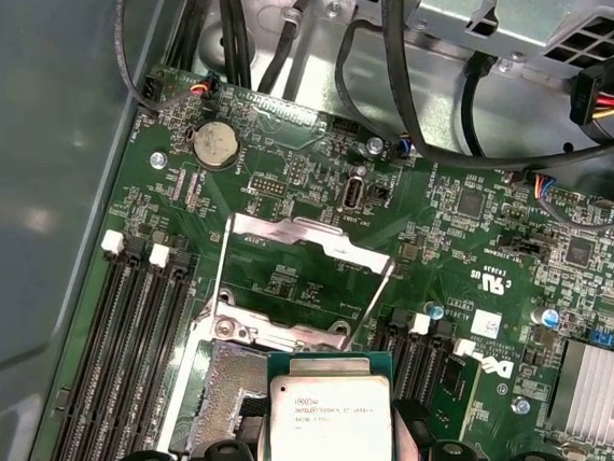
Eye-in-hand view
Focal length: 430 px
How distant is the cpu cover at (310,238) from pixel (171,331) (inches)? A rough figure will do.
3 in

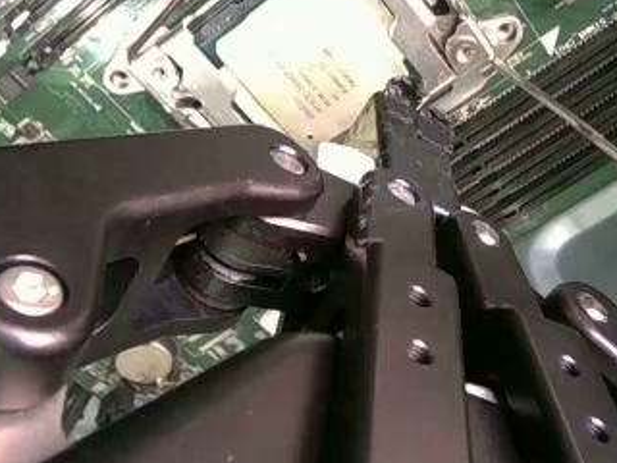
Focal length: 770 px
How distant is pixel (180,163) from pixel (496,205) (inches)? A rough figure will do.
6 in

